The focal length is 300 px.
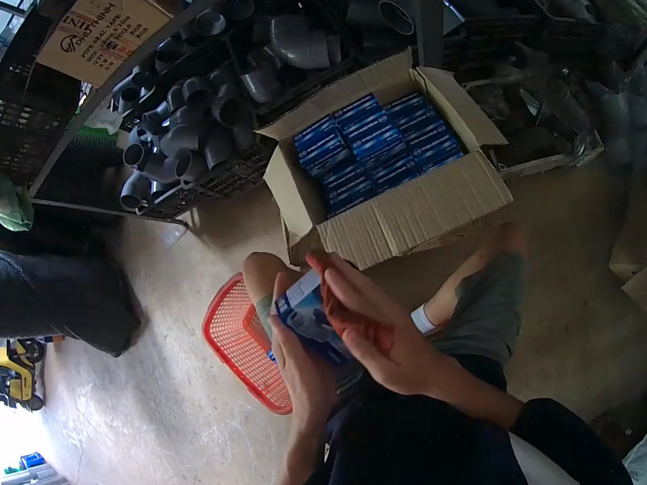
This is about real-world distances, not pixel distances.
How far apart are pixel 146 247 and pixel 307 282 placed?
1465mm

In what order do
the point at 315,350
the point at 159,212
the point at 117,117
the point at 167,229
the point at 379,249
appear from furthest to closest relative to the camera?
the point at 167,229, the point at 159,212, the point at 117,117, the point at 379,249, the point at 315,350

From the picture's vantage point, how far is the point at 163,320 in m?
1.333

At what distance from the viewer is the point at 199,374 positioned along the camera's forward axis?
4.006 feet

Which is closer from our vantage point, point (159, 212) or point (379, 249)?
point (379, 249)

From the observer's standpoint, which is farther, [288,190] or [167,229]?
[167,229]

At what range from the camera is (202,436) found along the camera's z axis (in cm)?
118.4

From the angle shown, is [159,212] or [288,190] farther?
[159,212]

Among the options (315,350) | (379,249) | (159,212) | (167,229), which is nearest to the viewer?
(315,350)

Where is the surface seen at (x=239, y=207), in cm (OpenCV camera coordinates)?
(-35.0, -14.9, 121.8)

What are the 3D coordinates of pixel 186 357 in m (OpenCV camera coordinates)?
(-0.667, 0.555, 1.266)

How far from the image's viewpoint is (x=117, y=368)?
143.2 cm

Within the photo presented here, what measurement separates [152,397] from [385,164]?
1695 millimetres

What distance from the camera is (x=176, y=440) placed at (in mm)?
1246

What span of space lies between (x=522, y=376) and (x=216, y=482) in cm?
152.8

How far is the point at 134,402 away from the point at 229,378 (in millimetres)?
885

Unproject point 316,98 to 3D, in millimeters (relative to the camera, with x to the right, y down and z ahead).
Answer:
(-12, -312, 596)

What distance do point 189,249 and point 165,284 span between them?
0.252 metres

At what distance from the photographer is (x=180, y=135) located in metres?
0.848

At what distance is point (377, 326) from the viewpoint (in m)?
0.257

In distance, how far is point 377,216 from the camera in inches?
19.77

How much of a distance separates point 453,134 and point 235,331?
88.1 centimetres

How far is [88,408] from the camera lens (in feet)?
5.025
